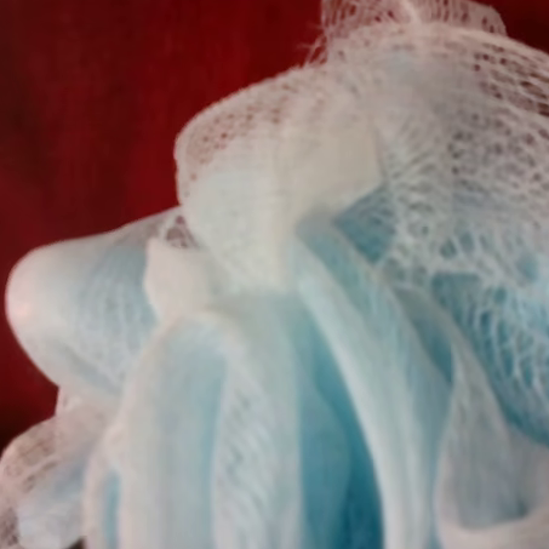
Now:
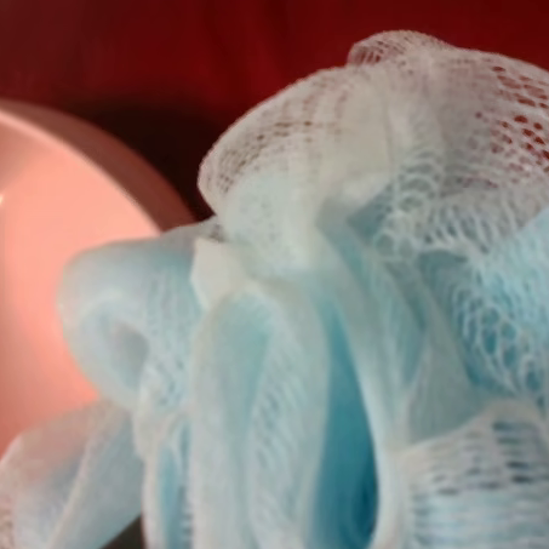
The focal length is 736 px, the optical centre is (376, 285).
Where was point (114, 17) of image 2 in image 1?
out of view
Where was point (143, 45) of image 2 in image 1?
out of view
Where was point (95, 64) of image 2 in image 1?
out of view
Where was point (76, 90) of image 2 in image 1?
out of view
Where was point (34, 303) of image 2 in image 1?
out of view
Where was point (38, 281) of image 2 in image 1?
out of view
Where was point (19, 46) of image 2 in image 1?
out of view
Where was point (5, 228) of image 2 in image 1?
out of view
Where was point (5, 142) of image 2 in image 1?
out of view
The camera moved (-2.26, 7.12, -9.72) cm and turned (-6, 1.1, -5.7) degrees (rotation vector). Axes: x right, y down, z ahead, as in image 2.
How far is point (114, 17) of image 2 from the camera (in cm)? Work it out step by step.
Match in image 1: out of view, so can't triangulate
Depth by eye ~ 25.8 cm
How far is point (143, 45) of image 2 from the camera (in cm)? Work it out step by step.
Match in image 1: out of view, so can't triangulate
Depth by eye ~ 26.1 cm
